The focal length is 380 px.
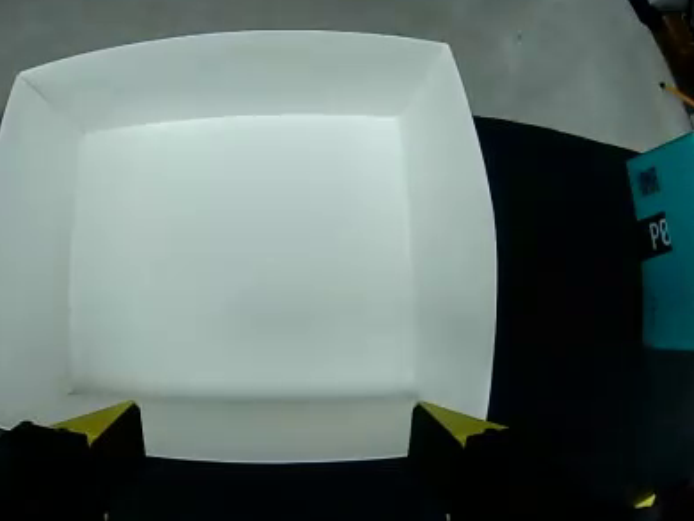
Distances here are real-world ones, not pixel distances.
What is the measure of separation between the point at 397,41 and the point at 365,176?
0.502 feet

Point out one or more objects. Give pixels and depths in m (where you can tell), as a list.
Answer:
- white shoebox (248,240): 0.358 m
- teal shoebox (691,249)

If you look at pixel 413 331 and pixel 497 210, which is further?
pixel 497 210

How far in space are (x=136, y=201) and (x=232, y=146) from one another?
0.117 m

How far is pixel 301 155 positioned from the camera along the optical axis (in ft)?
1.234

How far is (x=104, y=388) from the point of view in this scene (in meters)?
0.315

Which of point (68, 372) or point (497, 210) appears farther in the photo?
point (497, 210)

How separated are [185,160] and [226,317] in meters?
0.168

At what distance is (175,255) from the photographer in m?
0.344

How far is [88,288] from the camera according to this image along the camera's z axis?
323 mm

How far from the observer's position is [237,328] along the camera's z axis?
34.8cm

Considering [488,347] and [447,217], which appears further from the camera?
[447,217]

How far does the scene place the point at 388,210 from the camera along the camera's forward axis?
1.267 ft

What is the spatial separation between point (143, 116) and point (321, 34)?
215mm

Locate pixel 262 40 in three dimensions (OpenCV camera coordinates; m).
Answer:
(-0.058, -0.170, 0.248)

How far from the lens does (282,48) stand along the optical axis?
264mm

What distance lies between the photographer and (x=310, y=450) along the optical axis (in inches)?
9.05

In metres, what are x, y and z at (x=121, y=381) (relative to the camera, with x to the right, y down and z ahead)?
(-0.225, 0.126, 0.320)
